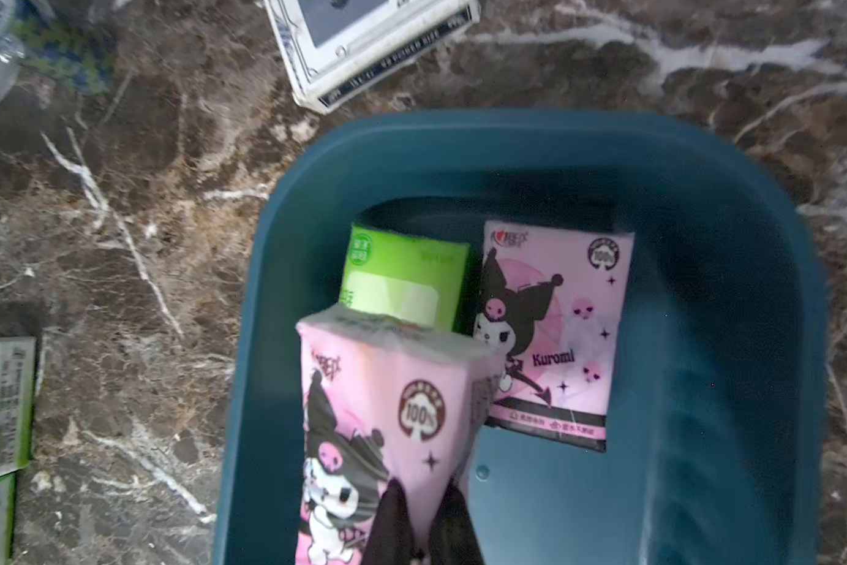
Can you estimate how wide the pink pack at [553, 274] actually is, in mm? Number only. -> 50
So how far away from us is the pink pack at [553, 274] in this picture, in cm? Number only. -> 15.0
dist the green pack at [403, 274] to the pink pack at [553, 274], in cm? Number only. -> 5.6
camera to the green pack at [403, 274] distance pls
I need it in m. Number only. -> 0.161
